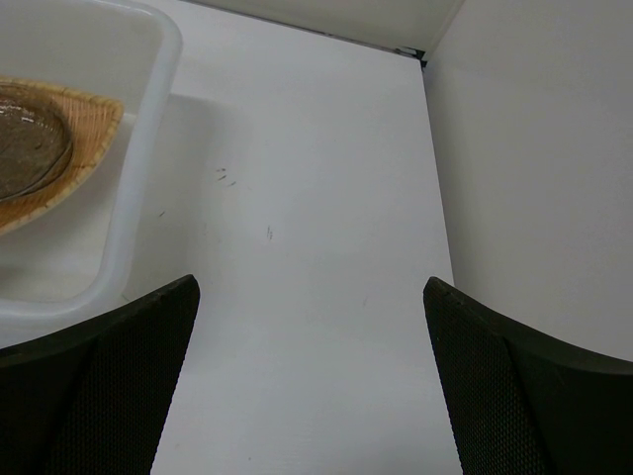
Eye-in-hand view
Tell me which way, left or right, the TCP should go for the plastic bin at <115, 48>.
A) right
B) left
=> B) left
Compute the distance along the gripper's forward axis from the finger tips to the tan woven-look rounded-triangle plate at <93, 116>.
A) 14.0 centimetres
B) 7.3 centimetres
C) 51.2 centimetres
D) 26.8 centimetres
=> D) 26.8 centimetres
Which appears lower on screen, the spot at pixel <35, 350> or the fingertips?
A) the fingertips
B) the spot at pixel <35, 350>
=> B) the spot at pixel <35, 350>
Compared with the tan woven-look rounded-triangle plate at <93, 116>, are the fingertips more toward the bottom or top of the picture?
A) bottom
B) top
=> A) bottom
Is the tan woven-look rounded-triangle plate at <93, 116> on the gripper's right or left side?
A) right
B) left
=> B) left
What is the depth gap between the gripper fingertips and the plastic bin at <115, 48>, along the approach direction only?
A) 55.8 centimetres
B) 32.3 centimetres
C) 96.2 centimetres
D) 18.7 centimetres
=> B) 32.3 centimetres
